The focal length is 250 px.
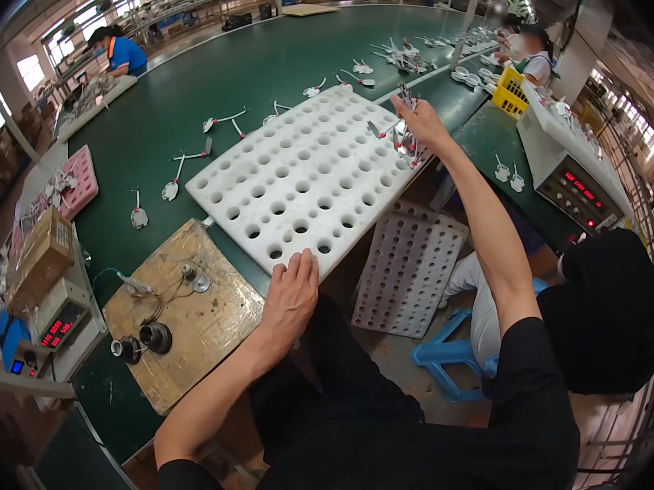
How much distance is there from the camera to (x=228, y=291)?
43.4cm

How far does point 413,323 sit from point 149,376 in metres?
1.073

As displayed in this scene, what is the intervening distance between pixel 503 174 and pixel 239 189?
2.412 ft

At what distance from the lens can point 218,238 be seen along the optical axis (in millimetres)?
506

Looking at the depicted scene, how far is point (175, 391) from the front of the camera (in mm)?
349

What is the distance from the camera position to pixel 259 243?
1.513 ft

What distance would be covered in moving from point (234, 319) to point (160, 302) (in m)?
0.164

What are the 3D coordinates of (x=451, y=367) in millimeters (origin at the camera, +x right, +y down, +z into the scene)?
(828, 810, 1370)

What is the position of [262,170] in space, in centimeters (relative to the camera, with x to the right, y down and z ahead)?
(-14.3, -16.7, 53.3)

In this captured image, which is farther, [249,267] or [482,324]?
[482,324]

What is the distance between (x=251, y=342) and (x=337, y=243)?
23.8 cm

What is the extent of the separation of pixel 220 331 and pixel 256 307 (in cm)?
8.2

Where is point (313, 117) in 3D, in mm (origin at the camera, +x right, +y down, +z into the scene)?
(-36, -344, 616)

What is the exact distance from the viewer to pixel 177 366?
0.367 m

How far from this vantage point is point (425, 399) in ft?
3.327

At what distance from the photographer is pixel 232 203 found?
49.4 centimetres

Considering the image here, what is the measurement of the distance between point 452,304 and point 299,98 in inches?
48.97

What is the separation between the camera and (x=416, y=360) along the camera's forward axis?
41.66 inches

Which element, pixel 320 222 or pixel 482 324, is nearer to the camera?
pixel 320 222

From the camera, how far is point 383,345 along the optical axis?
1127mm
